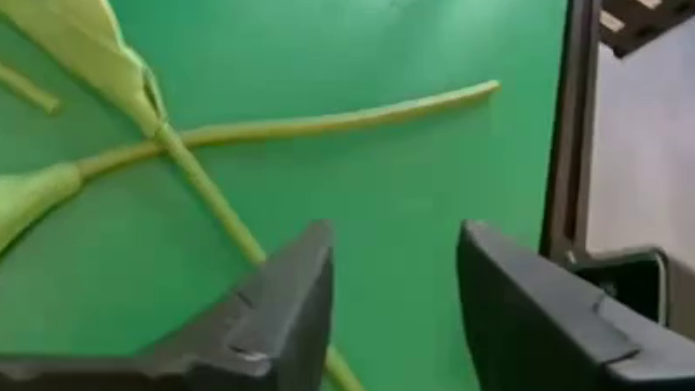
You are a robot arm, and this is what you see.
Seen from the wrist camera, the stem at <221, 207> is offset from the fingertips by 4 cm left.
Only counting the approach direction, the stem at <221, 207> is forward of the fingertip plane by 6 cm.
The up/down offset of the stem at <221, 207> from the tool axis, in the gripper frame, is 2 cm down.
